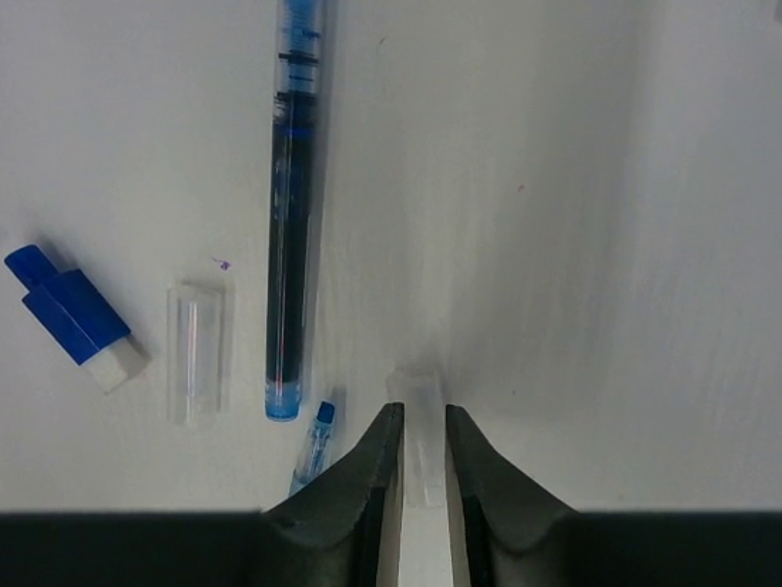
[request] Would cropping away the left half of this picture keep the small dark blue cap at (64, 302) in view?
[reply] no
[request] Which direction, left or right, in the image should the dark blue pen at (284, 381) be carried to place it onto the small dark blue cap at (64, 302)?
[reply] left
